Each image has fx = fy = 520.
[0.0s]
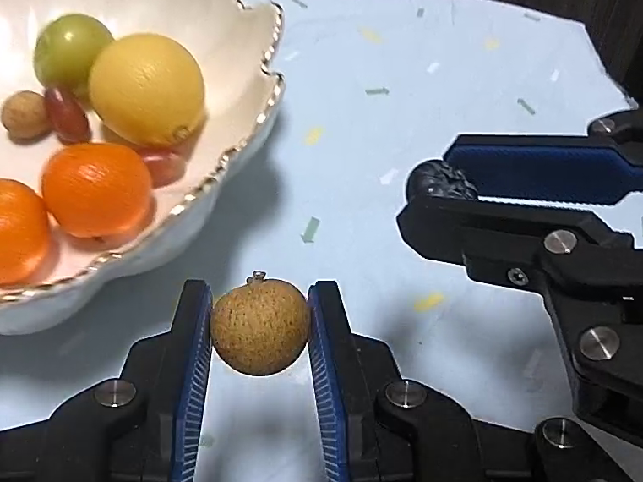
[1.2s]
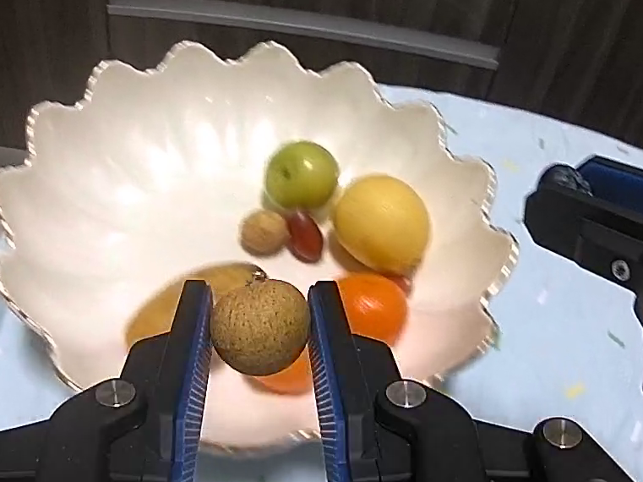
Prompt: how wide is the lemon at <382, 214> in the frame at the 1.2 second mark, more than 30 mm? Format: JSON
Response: {"estimate": true}

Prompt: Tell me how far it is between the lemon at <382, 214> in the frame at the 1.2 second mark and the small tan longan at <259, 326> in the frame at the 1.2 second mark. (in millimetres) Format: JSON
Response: {"estimate_mm": 193}

